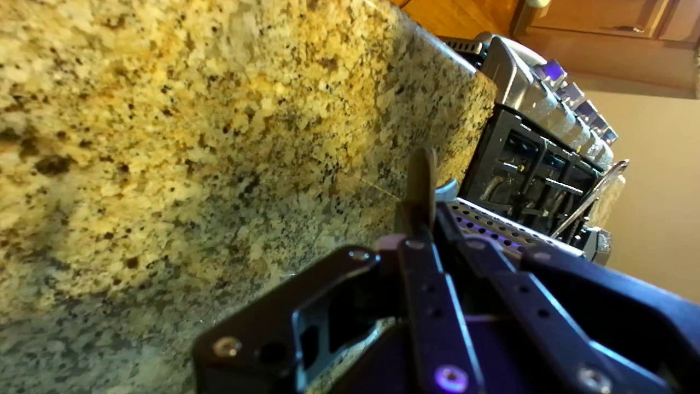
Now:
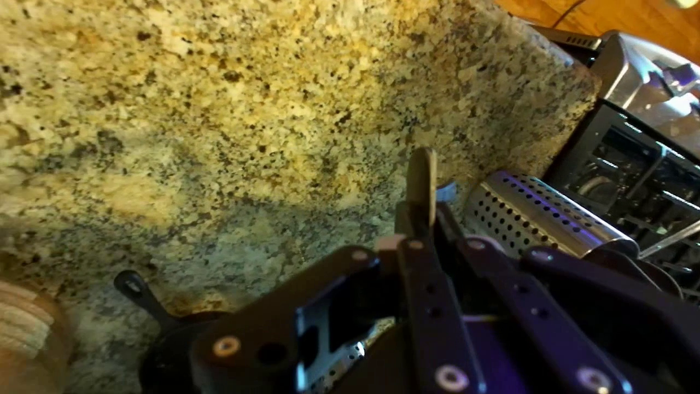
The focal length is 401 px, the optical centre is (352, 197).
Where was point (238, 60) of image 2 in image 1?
[61, 136]
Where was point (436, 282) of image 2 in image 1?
on the gripper
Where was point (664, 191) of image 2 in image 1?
[546, 178]
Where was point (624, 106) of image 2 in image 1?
[517, 108]
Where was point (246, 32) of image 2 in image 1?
[67, 87]
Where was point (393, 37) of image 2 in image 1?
[301, 66]
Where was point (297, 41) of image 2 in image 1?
[164, 90]
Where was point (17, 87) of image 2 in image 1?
out of view
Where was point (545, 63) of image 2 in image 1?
[454, 75]
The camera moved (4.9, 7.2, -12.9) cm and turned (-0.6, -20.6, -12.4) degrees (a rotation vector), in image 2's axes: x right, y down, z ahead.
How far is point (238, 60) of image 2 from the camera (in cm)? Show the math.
In image 1: (61, 136)
Lens distortion: small
With the camera's turn undone = (61, 136) rotated by (0.6, 20.6, 12.4) degrees = (257, 104)
Disparity in y = 104 - 60 = 44 px
Pixels from centre = 104 - 197 = -93 px
Depth = (focal length · move down - pixels from centre · move ahead) / disparity = (401 · 7.2 - (-93) · (-12.9)) / 44 = (2887.2 - 1199.7) / 44 = 1687.5 / 44 = 38.4 cm
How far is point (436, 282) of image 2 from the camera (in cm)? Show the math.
In image 1: it moves with the camera, so can't triangulate
Estimated depth ≈ 10.1 cm
